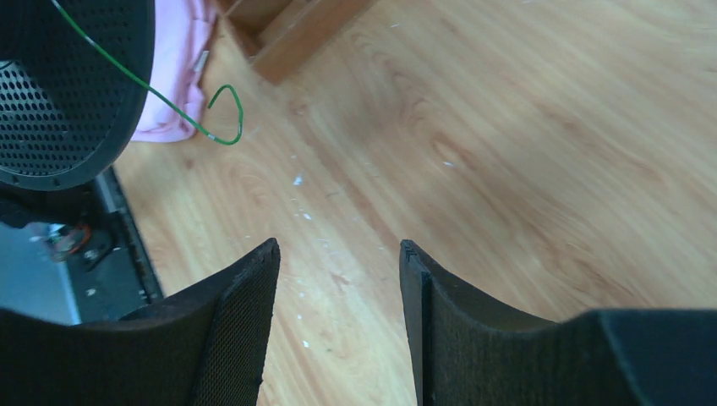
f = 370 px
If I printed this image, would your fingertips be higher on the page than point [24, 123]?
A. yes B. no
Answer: B
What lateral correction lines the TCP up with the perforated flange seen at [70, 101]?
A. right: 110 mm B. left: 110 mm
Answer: B
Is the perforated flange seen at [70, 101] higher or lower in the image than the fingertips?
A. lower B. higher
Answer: B
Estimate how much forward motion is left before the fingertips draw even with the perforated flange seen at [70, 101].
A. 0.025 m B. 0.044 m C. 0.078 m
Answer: B
